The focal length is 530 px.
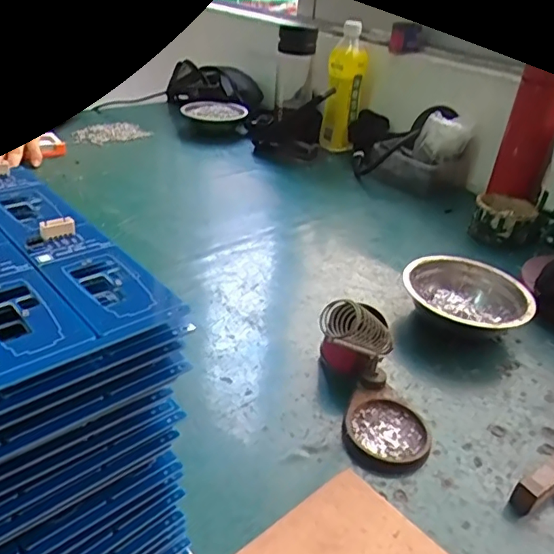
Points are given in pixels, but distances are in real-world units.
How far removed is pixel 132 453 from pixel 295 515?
0.465 feet

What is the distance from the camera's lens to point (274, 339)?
1.657 feet

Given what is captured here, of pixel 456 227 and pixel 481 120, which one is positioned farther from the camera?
pixel 481 120

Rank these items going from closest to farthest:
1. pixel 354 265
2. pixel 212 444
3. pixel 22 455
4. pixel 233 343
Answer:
1. pixel 22 455
2. pixel 212 444
3. pixel 233 343
4. pixel 354 265

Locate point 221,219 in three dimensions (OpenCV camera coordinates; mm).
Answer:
(-73, -76, 697)

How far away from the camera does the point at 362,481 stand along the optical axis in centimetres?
37.8

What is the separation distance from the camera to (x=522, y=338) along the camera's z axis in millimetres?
524

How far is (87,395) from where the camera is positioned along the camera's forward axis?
0.218m

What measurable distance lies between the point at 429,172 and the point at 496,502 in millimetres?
541

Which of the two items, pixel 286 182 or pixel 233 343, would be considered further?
pixel 286 182

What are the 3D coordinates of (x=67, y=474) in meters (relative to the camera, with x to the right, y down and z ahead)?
(-0.095, 0.090, 0.240)

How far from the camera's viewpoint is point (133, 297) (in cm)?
23.2

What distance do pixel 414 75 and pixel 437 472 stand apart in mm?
716

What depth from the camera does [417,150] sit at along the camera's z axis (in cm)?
82.0

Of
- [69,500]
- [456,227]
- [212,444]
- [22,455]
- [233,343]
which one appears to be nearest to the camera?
[22,455]

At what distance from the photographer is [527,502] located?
36.0cm

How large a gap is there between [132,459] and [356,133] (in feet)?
2.544

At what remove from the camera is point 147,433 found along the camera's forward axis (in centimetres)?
26.2

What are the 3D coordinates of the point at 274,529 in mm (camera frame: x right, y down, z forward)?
(-2, 163, 340)

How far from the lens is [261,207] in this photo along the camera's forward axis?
753 millimetres

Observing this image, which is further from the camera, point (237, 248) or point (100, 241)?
point (237, 248)

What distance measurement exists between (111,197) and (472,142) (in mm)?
553

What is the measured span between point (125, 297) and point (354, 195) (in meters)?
0.630
